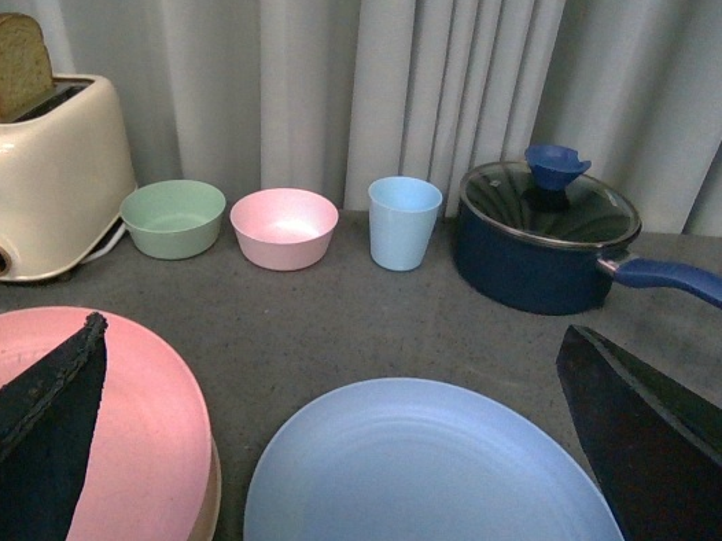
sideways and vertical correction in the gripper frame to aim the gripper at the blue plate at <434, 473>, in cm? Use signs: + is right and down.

+9.5, +26.9

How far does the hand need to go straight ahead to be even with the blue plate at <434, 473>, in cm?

16.0

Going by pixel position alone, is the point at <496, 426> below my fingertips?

yes

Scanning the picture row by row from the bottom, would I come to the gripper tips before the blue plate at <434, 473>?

no

